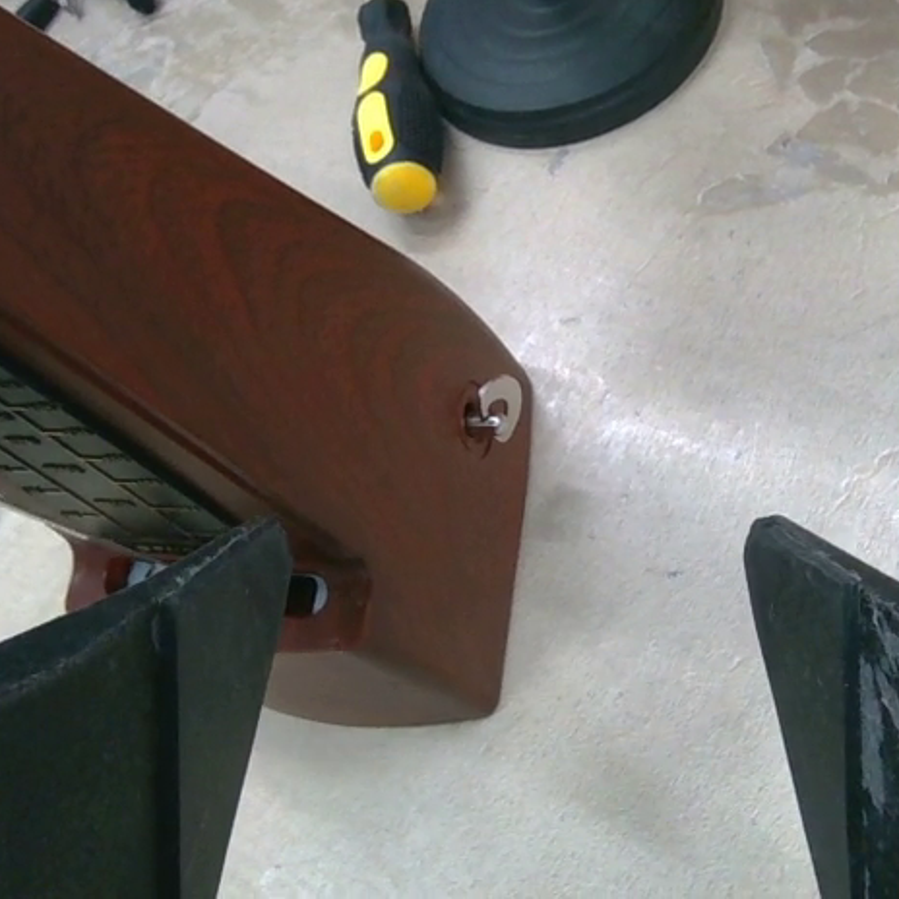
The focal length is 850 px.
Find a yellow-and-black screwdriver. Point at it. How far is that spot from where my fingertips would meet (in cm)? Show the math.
Where the fingertips would meet: at (516, 533), depth ~ 15.0 cm
Yellow-and-black screwdriver: at (398, 113), depth ~ 27.3 cm
Forward = object depth - fingertip depth = 27.3 - 15.0 = 12.3 cm
Right of the fingertips ~ -4.0 cm
Down from the fingertips ~ -12.4 cm
Straight-line distance = sqrt(forward**2 + right**2 + down**2) = sqrt(12.3**2 + (-4.0)**2 + (-12.4)**2) = 17.9 cm
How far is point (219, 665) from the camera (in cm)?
11.7
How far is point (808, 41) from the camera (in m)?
0.27
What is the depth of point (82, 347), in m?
0.12
